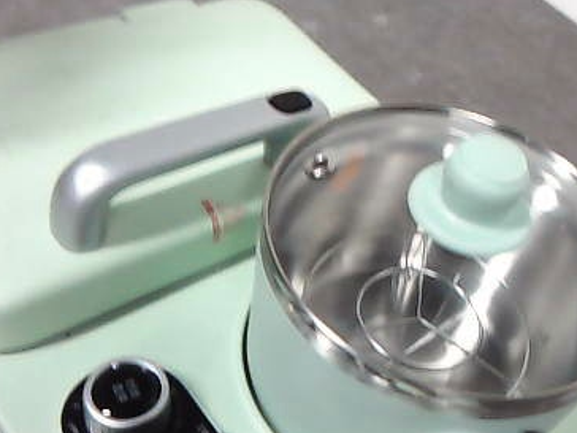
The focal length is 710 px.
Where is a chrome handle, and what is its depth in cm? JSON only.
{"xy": [127, 160], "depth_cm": 29.4}
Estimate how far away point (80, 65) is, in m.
0.381
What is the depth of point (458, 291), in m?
0.330
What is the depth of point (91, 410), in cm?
27.9
